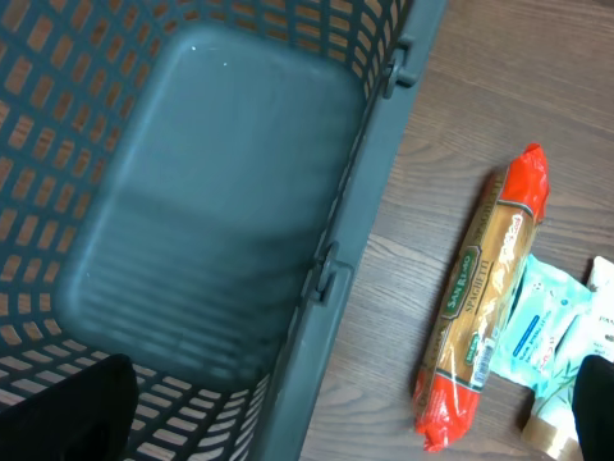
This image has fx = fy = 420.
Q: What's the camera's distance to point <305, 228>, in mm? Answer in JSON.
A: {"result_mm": 436}
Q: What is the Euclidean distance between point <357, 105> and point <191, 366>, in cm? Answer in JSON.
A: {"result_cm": 32.0}
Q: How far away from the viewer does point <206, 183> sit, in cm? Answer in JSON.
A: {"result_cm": 44.9}
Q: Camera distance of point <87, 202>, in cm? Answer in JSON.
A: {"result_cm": 43.3}
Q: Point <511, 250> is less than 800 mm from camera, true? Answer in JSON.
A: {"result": true}
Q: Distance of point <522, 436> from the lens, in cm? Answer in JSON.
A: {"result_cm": 41.2}
